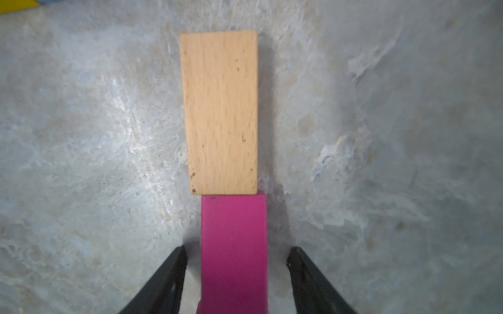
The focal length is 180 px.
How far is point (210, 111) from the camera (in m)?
0.073
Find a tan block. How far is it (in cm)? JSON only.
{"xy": [220, 111], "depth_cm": 7.3}
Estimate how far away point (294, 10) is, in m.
0.077
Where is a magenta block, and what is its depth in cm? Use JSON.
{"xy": [234, 250], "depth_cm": 7.9}
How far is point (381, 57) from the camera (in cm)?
8.1
